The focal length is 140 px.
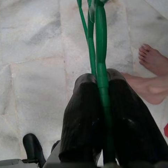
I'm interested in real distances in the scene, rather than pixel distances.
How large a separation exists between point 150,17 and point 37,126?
75.7 cm

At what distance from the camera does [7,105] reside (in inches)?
26.64

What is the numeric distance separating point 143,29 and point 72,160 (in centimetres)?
74.9

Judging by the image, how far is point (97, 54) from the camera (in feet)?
0.246

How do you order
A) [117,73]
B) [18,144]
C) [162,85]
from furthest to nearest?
1. [18,144]
2. [162,85]
3. [117,73]

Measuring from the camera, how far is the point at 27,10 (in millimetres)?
715

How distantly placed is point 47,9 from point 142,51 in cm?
51.5

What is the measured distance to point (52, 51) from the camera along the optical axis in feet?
2.256

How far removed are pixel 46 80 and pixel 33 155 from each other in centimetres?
33.6

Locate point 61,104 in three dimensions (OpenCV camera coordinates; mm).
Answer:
(-108, 97, 660)

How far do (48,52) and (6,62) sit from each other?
0.223m

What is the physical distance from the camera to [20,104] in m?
0.672

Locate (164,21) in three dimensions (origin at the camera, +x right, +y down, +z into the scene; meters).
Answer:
(0.391, -0.301, 0.686)

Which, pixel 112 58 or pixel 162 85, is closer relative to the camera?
pixel 162 85

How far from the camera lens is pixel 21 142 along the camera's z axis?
0.657 metres

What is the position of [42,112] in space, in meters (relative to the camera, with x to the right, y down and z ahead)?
(-0.198, 0.133, 0.662)

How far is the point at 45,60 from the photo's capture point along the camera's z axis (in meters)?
0.685

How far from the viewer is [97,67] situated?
7.5 centimetres

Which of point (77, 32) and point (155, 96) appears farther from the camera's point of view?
point (77, 32)

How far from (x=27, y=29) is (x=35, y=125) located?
0.476m

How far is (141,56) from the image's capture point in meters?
0.670

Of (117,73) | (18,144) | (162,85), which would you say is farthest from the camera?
(18,144)

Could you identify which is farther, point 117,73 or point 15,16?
point 15,16
